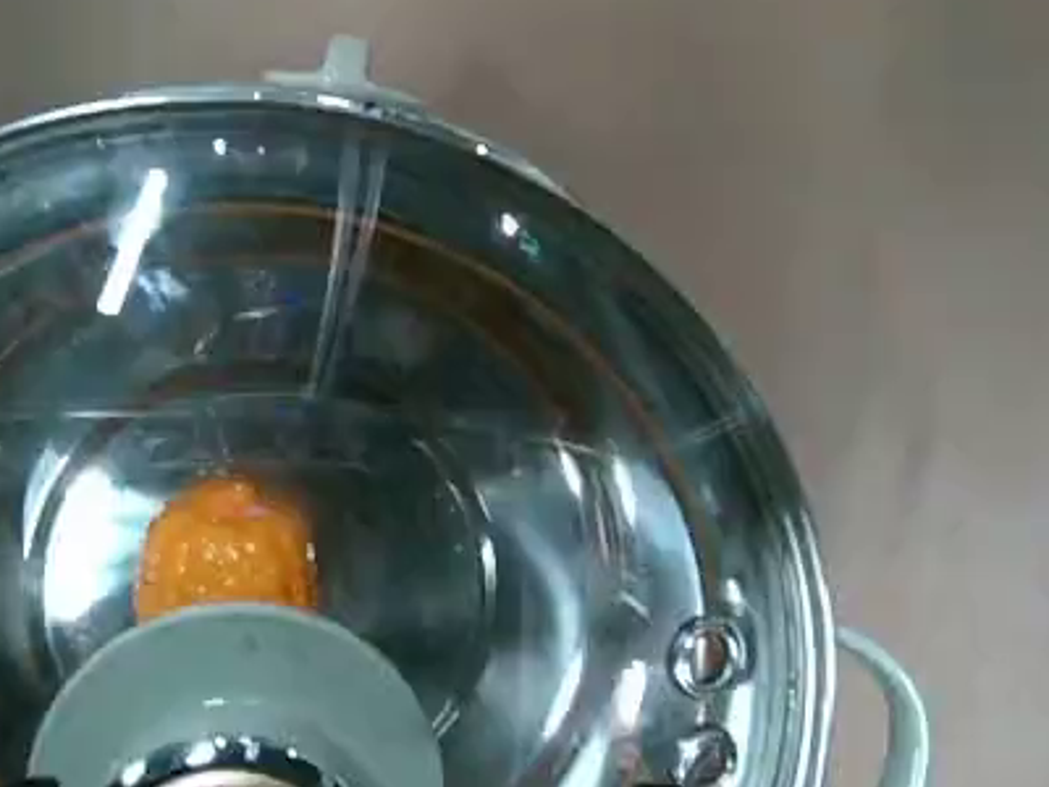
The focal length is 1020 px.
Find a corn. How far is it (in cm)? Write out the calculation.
Position in the image: (224, 554)
Edge pixels: (142, 553), (310, 537)
Apparent span = sqrt((310 - 142)^2 + (553 - 537)^2) = 169 px
Physical span: about 3.8 cm
Depth = focal length * physical span / apparent span = 1020 * 3.8 / 169 = 22.9 cm
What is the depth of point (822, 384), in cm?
34.0
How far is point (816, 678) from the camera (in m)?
0.20
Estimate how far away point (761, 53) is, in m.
0.32
